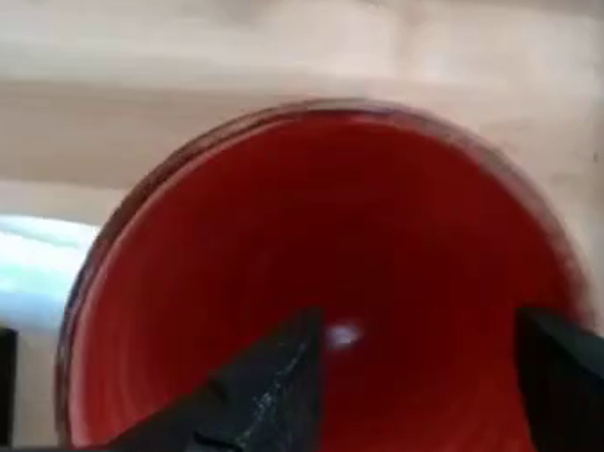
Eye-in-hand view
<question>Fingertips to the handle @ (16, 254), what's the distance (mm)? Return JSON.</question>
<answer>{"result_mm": 138}</answer>
